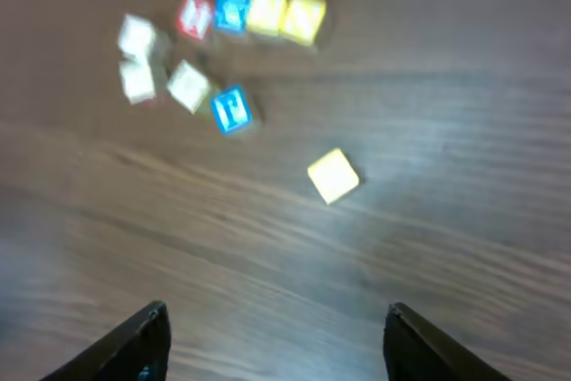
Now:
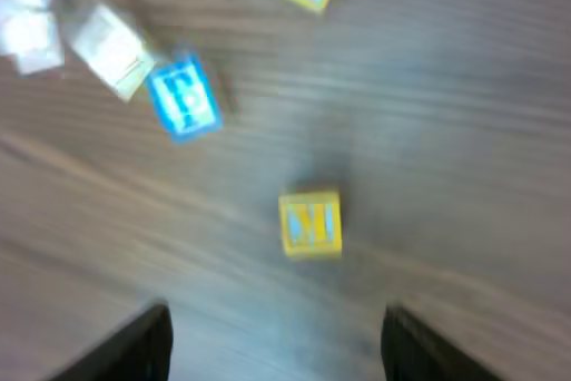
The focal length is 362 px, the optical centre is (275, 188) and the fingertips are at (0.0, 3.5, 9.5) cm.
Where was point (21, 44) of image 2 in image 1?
[133, 85]
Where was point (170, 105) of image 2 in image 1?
[220, 112]
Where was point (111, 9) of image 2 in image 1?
[188, 61]
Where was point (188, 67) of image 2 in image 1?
[234, 91]
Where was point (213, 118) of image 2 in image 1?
[247, 119]
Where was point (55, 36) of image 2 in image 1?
[152, 78]
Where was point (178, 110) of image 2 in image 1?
[225, 115]
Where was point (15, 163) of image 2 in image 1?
[120, 165]
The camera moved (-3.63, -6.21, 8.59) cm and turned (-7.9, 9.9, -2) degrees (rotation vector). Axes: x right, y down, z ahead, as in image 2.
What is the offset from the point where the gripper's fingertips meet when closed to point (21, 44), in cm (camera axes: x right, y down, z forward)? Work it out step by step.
Same point in image 1: (133, 85)
Lens distortion: small
Without the rotation = (133, 85) rotated by (7.9, -9.9, 2) degrees = (49, 9)
Disparity in y = 9 - 44 = -35 px
Pixels from centre = 9 - 188 = -179 px
Depth = (focal length * move down - pixels from centre * move ahead) / disparity = (362 * (-6.21) - (-179) * 8.59) / (-35) = (-2248.02 - (-1537.61)) / (-35) = -710.41 / (-35) = 20.3 cm
Right of the camera: about -14.4 cm
Down from the camera: about -8.2 cm
Offset = (right, down, depth) - fingertips = (-14.4, -8.2, 20.3) - (0.0, 3.5, 9.5) = (-14.4, -11.7, 10.8) cm
Is that point where the fingertips would close? no
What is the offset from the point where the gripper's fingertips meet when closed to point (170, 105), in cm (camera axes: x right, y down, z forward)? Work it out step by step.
Same point in image 1: (220, 112)
Lens distortion: small
Without the rotation = (220, 112) rotated by (7.9, -9.9, 2) degrees = (154, 50)
Disparity in y = 50 - 105 = -55 px
Pixels from centre = 50 - 188 = -138 px
Depth = (focal length * move down - pixels from centre * move ahead) / disparity = (362 * (-6.21) - (-138) * 8.59) / (-55) = (-2248.02 - (-1185.42)) / (-55) = -1062.6 / (-55) = 19.3 cm
Right of the camera = (x - centre x) * depth / focal length = (170 - 275) * 19.3 / 362 = -5.6 cm
Down from the camera = (y - centre y) * depth / focal length = (105 - 188) * 19.3 / 362 = -4.4 cm
Offset = (right, down, depth) - fingertips = (-5.6, -4.4, 19.3) - (0.0, 3.5, 9.5) = (-5.6, -7.9, 9.8) cm
Is that point where the fingertips would close? no
